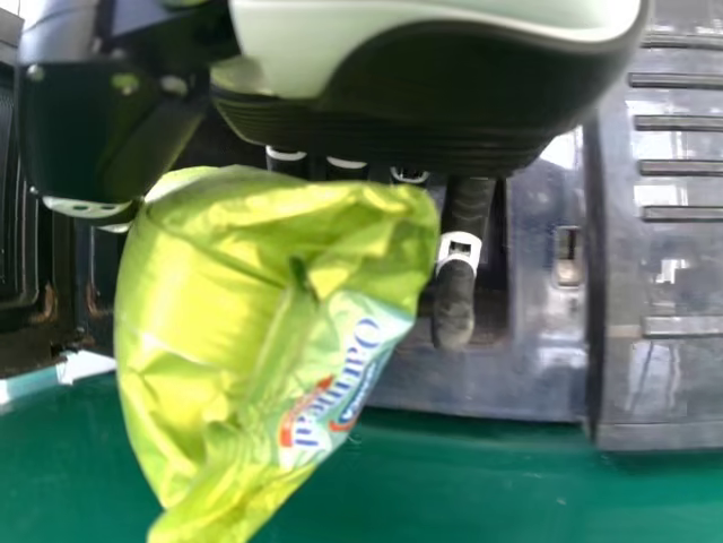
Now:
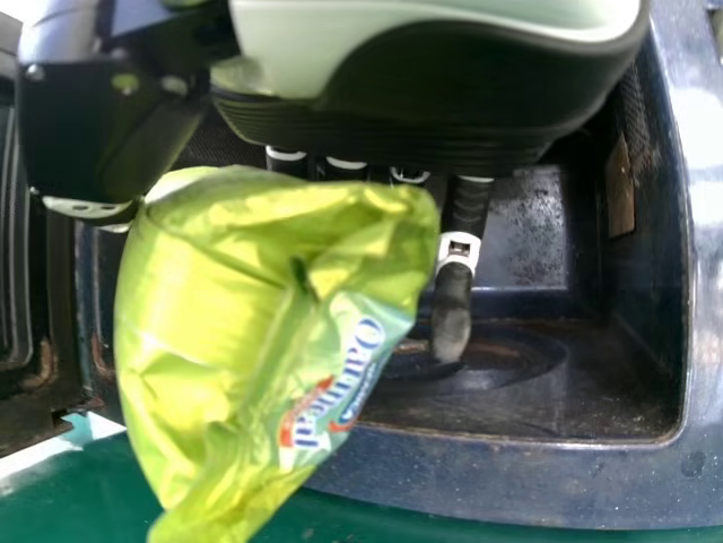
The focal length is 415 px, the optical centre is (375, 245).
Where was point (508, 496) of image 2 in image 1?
[392, 390]
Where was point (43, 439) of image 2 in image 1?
[43, 367]
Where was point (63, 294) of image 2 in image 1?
[64, 250]
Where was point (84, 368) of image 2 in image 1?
[78, 312]
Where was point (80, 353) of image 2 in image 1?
[76, 299]
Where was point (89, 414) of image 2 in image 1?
[81, 351]
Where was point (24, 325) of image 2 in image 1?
[32, 272]
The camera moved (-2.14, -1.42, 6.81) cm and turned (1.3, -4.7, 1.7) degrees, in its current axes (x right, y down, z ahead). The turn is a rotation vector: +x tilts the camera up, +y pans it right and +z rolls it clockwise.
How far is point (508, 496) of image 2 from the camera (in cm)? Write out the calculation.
Match in image 1: (392, 390)
Lens distortion: too large to triangulate
Estimated depth ≈ 12.8 cm
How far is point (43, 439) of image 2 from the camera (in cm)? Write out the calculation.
Match in image 1: (43, 367)
Lens distortion: too large to triangulate
Estimated depth ≈ 17.3 cm
